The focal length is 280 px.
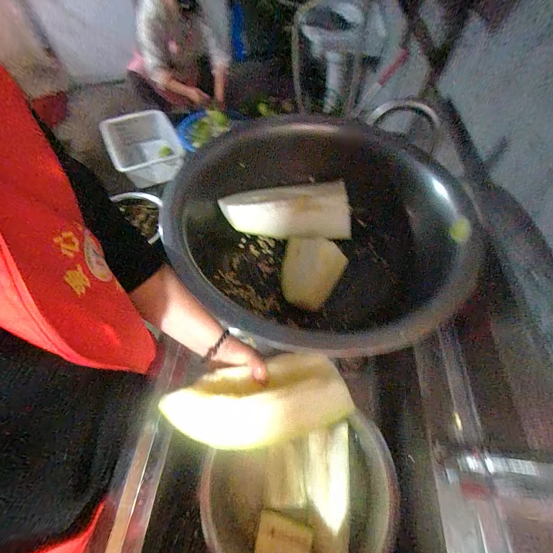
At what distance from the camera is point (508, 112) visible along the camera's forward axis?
0.499m

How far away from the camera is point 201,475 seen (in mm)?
537

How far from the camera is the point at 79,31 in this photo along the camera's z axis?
44.3 centimetres

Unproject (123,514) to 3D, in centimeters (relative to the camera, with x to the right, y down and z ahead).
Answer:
(-21.6, 33.6, 38.9)

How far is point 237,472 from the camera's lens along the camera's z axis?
55.5 centimetres

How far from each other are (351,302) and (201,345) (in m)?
0.291

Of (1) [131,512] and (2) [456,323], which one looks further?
(2) [456,323]

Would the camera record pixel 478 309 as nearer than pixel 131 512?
No

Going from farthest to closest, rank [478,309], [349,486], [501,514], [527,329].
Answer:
[349,486]
[478,309]
[527,329]
[501,514]

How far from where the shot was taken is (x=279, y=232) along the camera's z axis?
55.7 cm

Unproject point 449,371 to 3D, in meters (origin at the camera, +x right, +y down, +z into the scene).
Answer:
(0.306, 0.168, 0.486)

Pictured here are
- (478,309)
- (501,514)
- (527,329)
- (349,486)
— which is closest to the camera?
(501,514)

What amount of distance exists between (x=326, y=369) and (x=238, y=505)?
1.146 ft

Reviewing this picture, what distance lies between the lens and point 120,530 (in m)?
0.382

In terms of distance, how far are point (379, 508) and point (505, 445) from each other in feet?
0.838

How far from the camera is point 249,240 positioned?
1.941 feet

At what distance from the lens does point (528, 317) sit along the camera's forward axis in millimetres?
454

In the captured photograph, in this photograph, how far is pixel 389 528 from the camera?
49.6 cm

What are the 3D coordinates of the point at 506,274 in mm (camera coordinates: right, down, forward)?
(405, -4, 486)

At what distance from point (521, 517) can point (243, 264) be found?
0.565 metres

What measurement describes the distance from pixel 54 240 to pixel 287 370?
1.100ft

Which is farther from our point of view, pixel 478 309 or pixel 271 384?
pixel 478 309

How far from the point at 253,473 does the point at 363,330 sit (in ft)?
1.202
